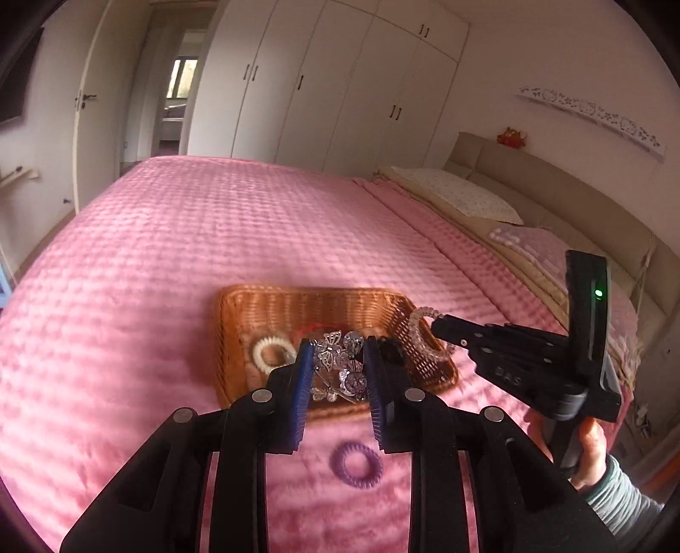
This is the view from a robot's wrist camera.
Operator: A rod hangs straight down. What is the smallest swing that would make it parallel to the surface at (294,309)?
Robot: ~22°
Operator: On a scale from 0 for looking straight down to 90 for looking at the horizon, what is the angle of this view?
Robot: ~59°
